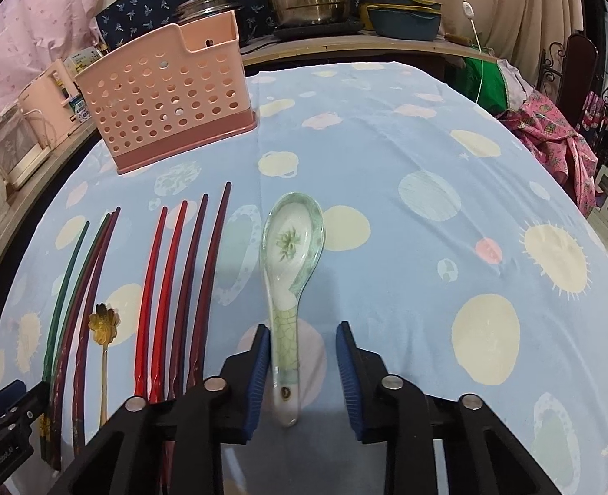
1. What is the depth value of the spot at pixel (164, 205)? A rough figure will do.
21 centimetres
2. What is the depth value of the spot at pixel (147, 195)? A rough figure will do.
23 centimetres
3. What is the depth value of the spot at pixel (270, 198)? A rough figure will do.
19 centimetres
4. What is the depth value of the spot at pixel (409, 360)? A rough figure will do.
11 centimetres
5. What is the depth value of the spot at pixel (480, 232)? A rough figure will do.
15 centimetres
6. What is the depth value of the spot at pixel (417, 336)? A rough figure will do.
12 centimetres
7. Range to the spot at pixel (130, 209)? A rough figure will do.
22 centimetres
